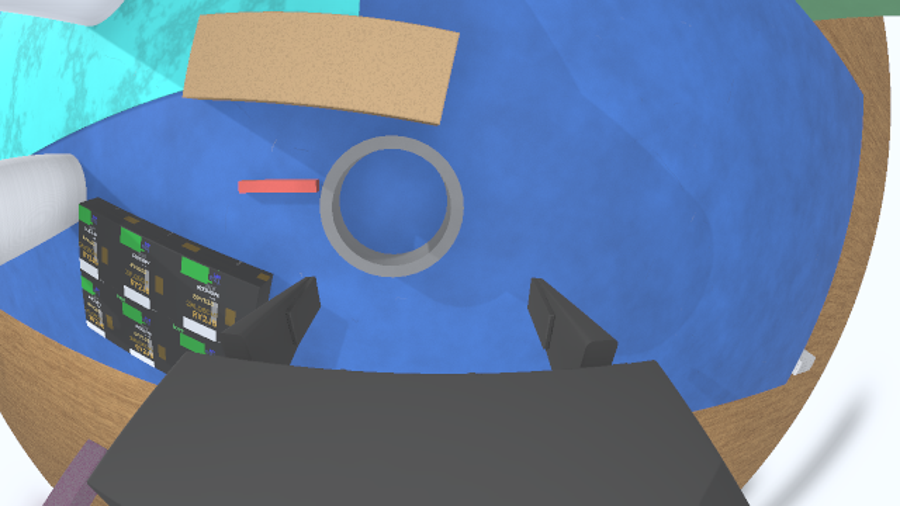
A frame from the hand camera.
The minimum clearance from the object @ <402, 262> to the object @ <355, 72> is 0.011 meters.
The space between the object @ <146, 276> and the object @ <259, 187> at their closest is 0.054 meters.
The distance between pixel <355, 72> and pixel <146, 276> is 0.228 meters.
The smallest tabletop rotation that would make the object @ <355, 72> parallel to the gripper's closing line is 11°.
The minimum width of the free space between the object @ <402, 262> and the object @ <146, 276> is 0.063 meters.
